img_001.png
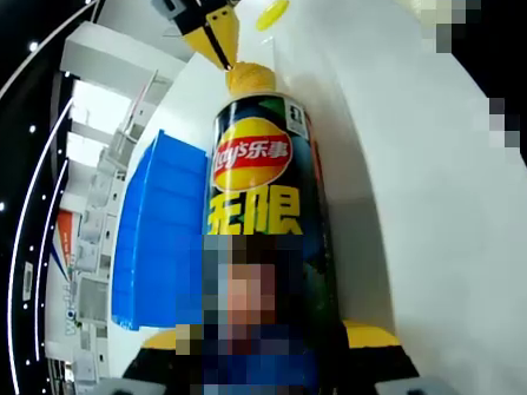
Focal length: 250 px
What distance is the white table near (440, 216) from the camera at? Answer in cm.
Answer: 9.6 cm.
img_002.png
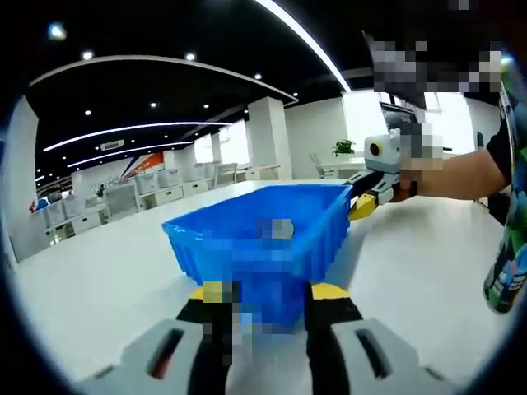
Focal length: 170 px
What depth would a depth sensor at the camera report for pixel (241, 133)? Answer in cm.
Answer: 545.2 cm.
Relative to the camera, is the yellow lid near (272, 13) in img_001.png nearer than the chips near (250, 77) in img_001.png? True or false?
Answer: False.
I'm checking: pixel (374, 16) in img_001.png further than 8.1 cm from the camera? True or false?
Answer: True.
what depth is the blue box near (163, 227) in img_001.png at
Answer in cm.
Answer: 23.7 cm.
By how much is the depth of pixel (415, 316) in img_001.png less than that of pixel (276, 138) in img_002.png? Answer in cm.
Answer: 402.5 cm.
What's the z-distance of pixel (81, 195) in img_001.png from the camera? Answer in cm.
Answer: 525.1 cm.
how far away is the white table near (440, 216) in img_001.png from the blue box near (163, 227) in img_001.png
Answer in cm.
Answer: 23.5 cm.
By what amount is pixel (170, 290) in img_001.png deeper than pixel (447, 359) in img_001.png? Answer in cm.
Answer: 14.7 cm.
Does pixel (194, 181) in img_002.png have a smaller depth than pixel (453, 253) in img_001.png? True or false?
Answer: False.
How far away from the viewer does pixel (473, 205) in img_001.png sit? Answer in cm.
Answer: 8.4 cm.
